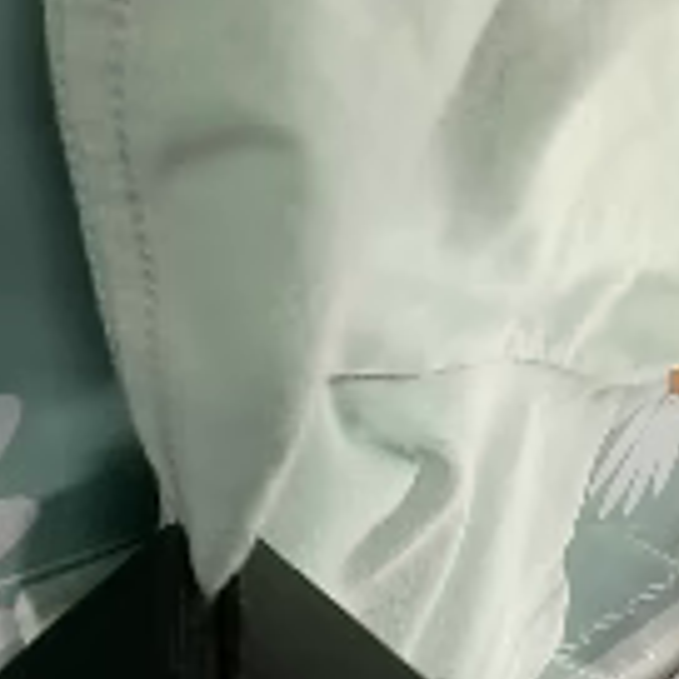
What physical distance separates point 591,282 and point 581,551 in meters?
0.116

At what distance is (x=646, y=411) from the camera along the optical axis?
0.361 metres

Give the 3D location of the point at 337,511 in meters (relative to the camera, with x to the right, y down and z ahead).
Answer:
(0.000, 0.034, 0.237)

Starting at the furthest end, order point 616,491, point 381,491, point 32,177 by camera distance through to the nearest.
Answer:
point 616,491
point 381,491
point 32,177

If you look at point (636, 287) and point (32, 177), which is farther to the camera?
point (636, 287)

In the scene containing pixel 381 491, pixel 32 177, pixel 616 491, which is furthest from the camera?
pixel 616 491

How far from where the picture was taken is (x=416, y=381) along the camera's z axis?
0.794ft

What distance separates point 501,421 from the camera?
0.280 metres

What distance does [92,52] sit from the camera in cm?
14.9

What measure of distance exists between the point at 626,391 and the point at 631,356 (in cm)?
3.3

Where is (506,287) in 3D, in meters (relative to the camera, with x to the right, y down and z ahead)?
(0.035, -0.011, 0.255)

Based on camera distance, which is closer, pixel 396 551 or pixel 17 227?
pixel 17 227

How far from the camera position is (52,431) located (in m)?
0.174

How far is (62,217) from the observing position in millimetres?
159

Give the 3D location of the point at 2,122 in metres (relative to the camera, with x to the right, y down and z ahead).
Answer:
(-0.041, -0.027, 0.145)

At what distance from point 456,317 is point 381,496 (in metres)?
0.040

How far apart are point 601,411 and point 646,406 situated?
0.110 ft

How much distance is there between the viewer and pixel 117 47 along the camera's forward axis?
15.0 centimetres

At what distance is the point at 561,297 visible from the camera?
280mm

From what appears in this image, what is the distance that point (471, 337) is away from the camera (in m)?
0.251

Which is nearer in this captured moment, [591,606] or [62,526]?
[62,526]

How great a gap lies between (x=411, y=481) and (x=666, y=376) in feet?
0.439

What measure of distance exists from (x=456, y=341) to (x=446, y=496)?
3.8 cm
